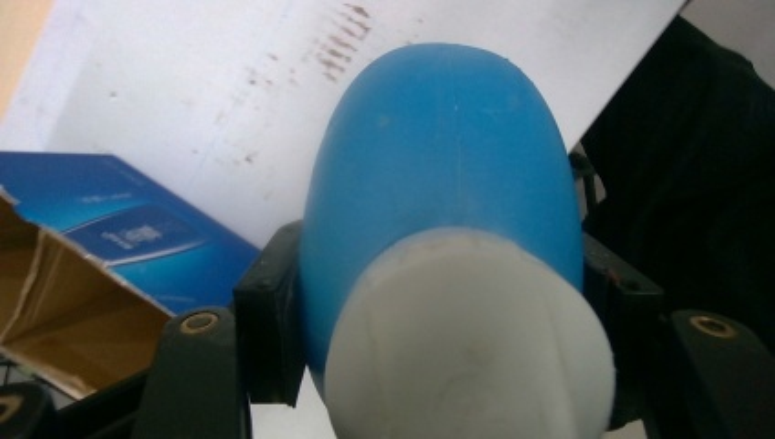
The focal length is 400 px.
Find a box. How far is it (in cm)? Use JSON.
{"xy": [119, 258], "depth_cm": 27.5}
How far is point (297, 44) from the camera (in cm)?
38.4
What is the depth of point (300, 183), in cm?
40.7
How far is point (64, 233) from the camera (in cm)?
26.5
